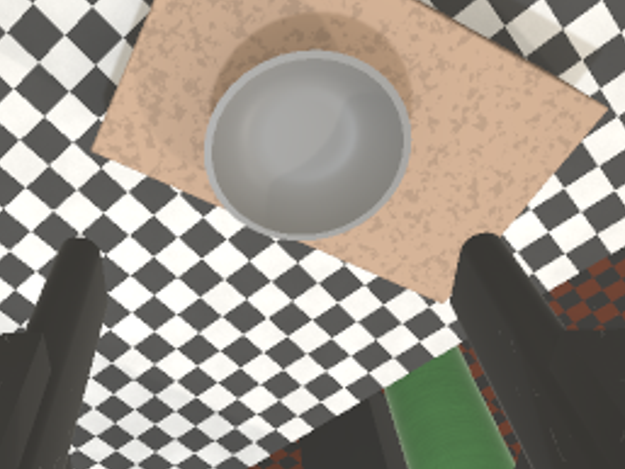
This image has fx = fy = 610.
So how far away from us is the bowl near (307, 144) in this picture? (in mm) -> 257 millimeters from the camera.
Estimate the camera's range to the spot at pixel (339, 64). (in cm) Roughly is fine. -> The camera is 23 centimeters from the spot at pixel (339, 64).
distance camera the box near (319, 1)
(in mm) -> I'd say 232 millimeters.
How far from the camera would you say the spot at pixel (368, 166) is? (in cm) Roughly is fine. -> Its depth is about 26 centimeters.
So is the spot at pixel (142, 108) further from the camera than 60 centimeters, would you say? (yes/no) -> no
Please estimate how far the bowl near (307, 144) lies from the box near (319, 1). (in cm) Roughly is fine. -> Estimated: 6 centimeters.
